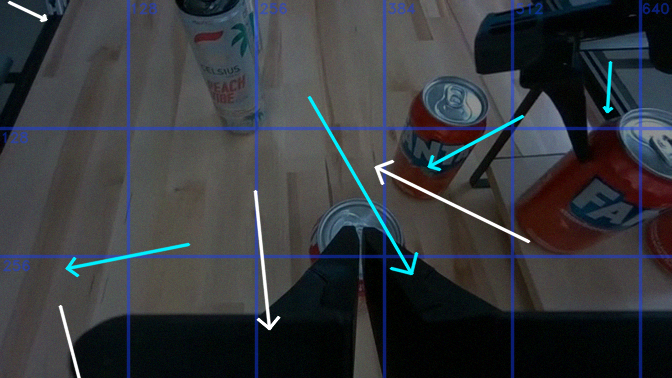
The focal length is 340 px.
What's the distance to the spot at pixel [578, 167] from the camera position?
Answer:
about 23.0 centimetres
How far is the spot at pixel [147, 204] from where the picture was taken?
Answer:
about 35.5 centimetres
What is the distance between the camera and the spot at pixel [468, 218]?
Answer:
about 35.9 centimetres
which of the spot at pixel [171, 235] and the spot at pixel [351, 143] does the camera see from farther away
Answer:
the spot at pixel [351, 143]
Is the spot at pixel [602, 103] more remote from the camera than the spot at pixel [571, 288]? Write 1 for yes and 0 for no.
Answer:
1
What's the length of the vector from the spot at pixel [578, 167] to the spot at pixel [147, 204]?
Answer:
about 38.3 centimetres
